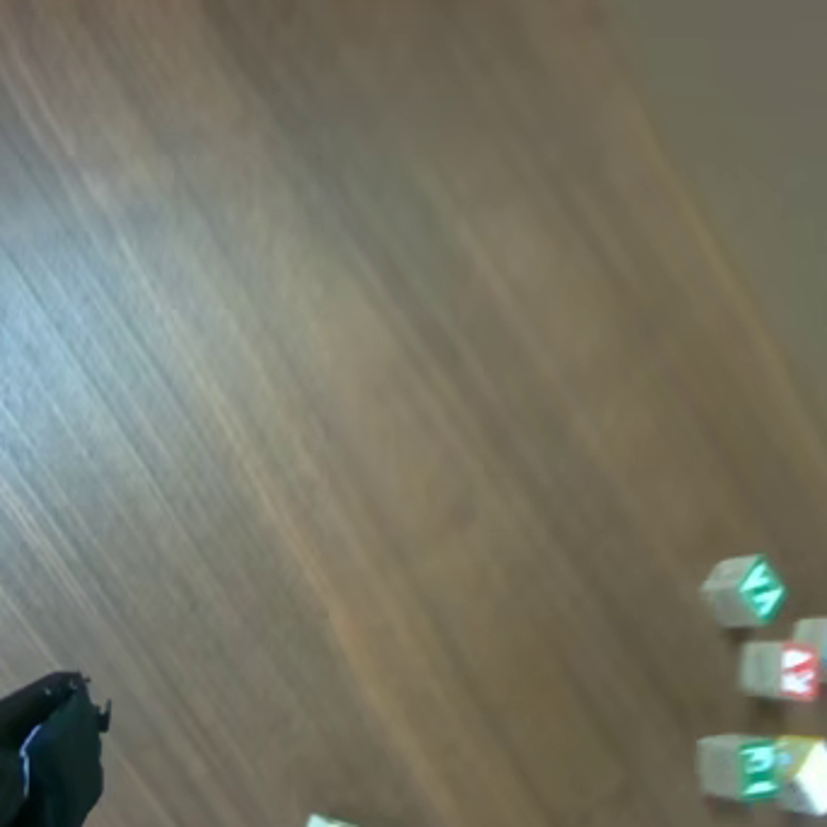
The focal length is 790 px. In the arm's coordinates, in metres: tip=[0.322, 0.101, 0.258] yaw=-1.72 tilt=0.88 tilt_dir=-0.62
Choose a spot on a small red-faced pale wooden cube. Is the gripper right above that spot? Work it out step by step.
Small red-faced pale wooden cube: pixel (782, 666)
Going straight down, the gripper lands at: (162, 685)
Error right in the image ~ 0.329 m
Error up in the image ~ 0.013 m
Image right, in the arm's axes = (cos(yaw), sin(yaw)) = (cos(-1.72), sin(-1.72)) = (-0.149, -0.989)
Image up, in the arm's axes = (-sin(yaw), cos(yaw)) = (0.989, -0.149)
Move = error right * image right + error up * image up = 0.329 * (-0.149, -0.989) + 0.013 * (0.989, -0.149) = (-0.036, -0.327) m
Goal = tip + move = (0.322, 0.101) + (-0.036, -0.327) = (0.286, -0.226) m
Distance to move = sqrt((-0.036)**2 + (-0.327)**2) = 0.329 m
Lined up (within 0.02 m)? 0.329 >= 0.02, so no
